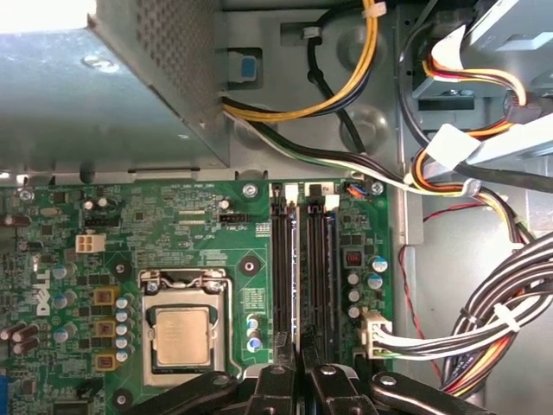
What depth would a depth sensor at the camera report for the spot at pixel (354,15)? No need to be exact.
21 centimeters.
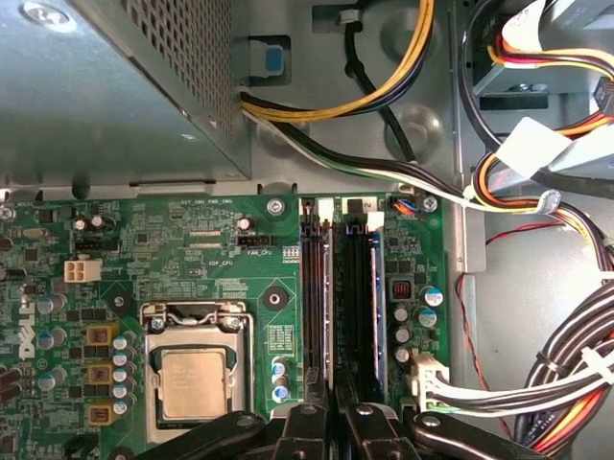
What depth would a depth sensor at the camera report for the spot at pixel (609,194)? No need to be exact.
11 centimeters.
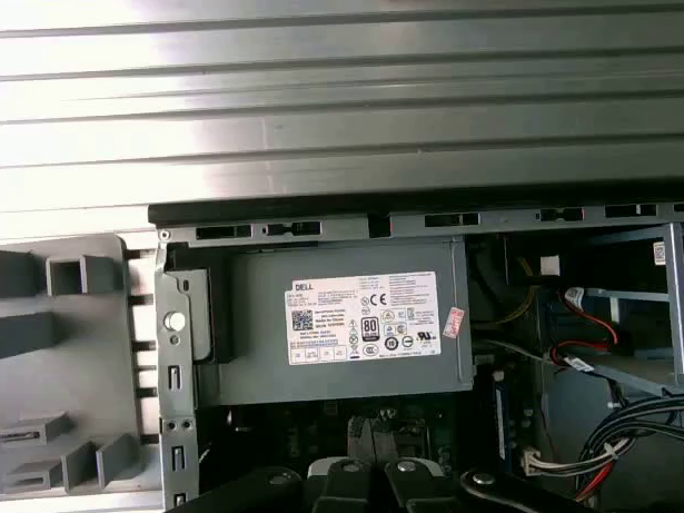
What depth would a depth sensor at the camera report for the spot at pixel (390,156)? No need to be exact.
38 centimeters.
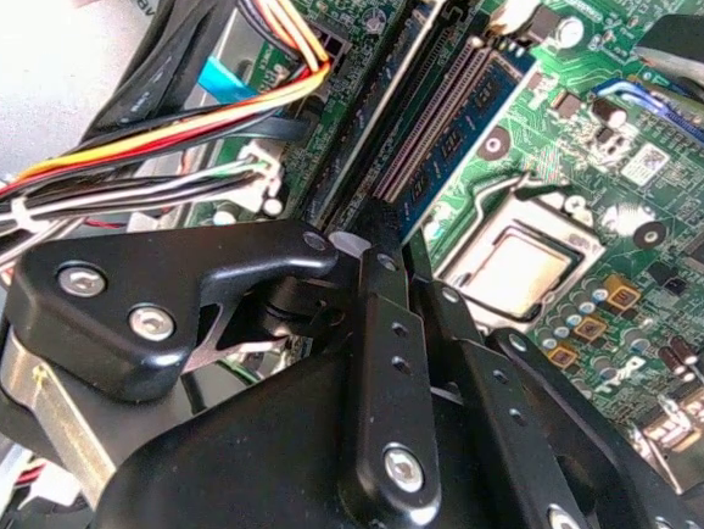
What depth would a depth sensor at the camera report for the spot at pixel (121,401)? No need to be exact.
7 centimeters.
